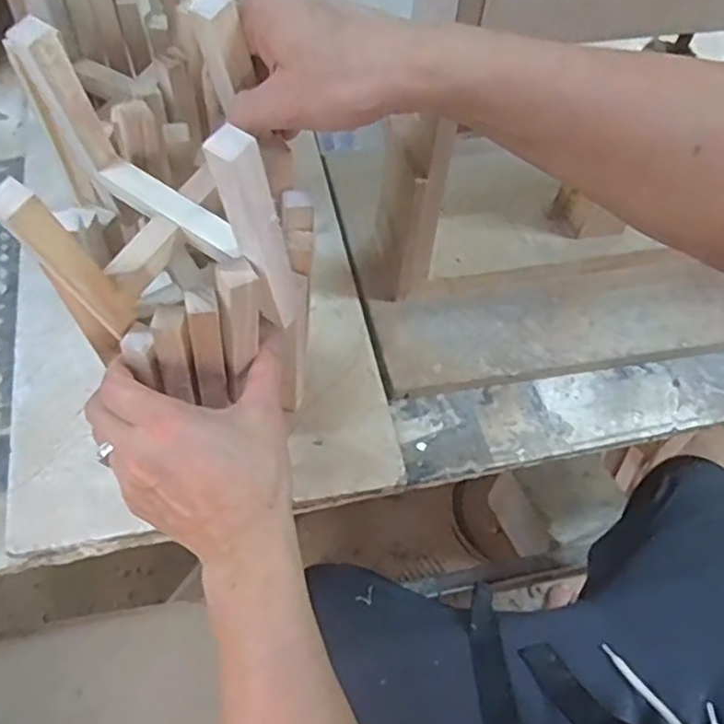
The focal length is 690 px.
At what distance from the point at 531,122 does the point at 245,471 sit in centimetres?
24.2

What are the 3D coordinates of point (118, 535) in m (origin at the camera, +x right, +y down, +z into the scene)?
(-0.180, 0.128, 0.506)

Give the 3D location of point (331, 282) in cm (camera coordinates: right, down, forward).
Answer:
(-2.9, -7.4, 64.2)

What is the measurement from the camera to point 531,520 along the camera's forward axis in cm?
106.9

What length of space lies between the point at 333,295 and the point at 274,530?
11.46 inches

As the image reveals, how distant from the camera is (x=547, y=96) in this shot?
33.9cm

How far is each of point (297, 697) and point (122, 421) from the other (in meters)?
0.181

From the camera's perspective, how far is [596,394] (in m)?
0.610

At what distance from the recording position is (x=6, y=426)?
1.811 ft

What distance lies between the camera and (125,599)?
1.091m

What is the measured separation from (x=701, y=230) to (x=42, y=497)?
469mm

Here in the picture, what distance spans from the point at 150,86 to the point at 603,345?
43.1cm

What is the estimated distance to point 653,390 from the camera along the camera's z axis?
617 mm

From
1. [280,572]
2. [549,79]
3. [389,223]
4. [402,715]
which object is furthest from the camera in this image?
[389,223]

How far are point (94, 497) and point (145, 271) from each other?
19.9cm

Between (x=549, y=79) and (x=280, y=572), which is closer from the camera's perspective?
(x=549, y=79)

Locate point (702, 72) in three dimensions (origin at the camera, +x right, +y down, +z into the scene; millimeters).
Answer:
(164, -139, 333)

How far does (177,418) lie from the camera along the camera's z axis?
1.280 feet

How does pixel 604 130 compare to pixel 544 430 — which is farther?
pixel 544 430

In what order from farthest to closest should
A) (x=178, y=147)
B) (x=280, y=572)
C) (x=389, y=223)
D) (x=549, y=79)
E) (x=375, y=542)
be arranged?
1. (x=375, y=542)
2. (x=389, y=223)
3. (x=178, y=147)
4. (x=280, y=572)
5. (x=549, y=79)

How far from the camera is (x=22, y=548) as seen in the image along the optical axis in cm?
49.2

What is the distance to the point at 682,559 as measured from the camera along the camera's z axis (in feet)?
2.096
